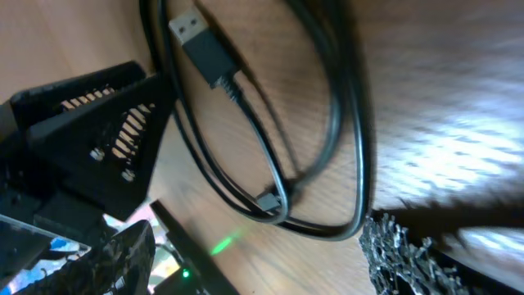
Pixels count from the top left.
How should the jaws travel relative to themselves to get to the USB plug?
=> left 0.8 in / up 2.3 in / forward 1.5 in
